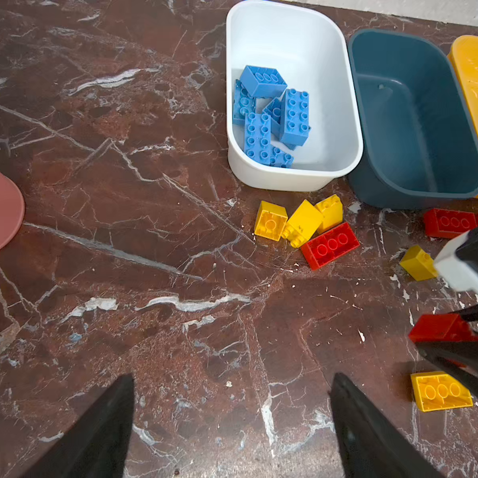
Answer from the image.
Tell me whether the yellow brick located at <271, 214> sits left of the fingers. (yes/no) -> No
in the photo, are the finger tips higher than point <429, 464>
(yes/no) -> Yes
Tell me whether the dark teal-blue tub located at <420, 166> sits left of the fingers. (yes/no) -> No
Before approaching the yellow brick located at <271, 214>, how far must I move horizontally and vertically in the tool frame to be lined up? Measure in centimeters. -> Right: 4.8 centimeters and down: 3.3 centimeters
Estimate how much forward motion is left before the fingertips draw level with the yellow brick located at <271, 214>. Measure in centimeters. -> 23.2 centimeters
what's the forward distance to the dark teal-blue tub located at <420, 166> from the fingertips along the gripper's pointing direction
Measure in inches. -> 13.5 inches
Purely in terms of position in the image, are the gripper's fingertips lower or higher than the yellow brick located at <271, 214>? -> Lower
